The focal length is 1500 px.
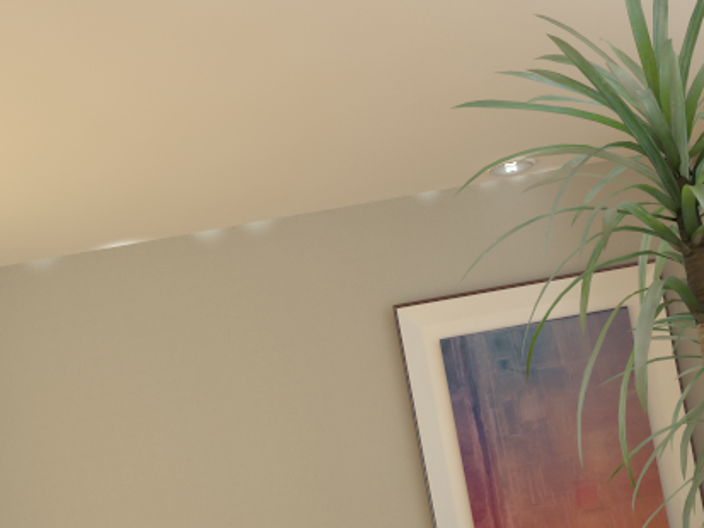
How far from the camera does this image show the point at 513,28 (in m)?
5.63

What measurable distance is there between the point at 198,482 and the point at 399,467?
0.96 meters

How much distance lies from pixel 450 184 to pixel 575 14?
1.90 meters

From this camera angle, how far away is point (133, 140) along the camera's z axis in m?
6.15

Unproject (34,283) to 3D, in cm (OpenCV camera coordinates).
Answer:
(-150, 11, 750)

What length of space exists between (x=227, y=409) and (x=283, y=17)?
2.55 meters

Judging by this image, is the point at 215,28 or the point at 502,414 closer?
the point at 215,28

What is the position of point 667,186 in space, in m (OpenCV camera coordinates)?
(0.53, -0.13, 2.54)

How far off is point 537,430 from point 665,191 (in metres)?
4.65

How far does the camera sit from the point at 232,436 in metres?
7.26

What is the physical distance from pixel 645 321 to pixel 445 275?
5119 mm

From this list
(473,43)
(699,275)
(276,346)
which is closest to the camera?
(699,275)

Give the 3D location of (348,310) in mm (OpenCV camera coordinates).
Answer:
(-15, 225, 7349)

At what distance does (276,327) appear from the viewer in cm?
736

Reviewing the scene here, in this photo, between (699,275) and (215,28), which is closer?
(699,275)

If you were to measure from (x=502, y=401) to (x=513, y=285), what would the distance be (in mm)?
558

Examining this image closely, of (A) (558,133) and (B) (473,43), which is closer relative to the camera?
(B) (473,43)

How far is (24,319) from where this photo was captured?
7.47 m

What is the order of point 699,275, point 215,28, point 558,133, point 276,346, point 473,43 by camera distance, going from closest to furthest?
1. point 699,275
2. point 215,28
3. point 473,43
4. point 558,133
5. point 276,346

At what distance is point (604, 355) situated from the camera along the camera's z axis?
7.16m

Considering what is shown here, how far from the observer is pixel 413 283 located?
24.1ft

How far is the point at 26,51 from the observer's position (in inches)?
205

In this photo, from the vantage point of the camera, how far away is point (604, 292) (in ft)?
23.8
